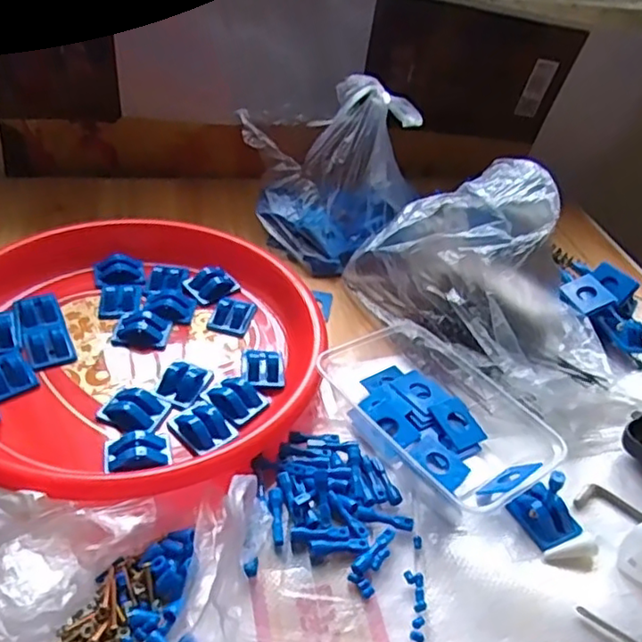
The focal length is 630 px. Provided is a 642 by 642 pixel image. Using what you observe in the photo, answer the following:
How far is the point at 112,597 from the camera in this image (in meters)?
0.349

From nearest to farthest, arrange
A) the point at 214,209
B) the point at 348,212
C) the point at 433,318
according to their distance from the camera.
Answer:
the point at 433,318 → the point at 348,212 → the point at 214,209

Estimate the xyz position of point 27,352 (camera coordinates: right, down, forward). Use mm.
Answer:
(-232, 25, 494)

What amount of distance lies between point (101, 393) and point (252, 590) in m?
0.192

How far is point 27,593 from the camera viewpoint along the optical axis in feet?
1.048

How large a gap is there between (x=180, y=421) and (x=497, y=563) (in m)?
0.234

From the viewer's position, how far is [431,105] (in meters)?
0.801

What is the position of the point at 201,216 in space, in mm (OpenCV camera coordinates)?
(-132, -115, 690)

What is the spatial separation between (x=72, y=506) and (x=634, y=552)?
1.147 ft

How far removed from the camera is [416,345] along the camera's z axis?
53.3 centimetres

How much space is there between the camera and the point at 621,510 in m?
0.444

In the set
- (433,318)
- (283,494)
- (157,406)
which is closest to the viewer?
(283,494)

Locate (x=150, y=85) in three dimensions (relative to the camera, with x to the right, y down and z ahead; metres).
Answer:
(-0.196, -0.271, 0.720)

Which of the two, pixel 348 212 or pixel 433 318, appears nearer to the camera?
pixel 433 318

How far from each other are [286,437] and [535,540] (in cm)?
18.2

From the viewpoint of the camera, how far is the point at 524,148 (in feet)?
2.698

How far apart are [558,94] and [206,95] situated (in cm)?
42.6

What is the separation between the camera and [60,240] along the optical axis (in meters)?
0.561

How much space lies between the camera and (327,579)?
1.253 ft

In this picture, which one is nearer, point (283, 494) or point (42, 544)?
point (42, 544)

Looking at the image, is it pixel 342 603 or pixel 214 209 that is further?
pixel 214 209

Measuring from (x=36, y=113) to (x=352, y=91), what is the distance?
0.374 meters

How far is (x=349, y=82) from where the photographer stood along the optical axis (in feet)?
1.926
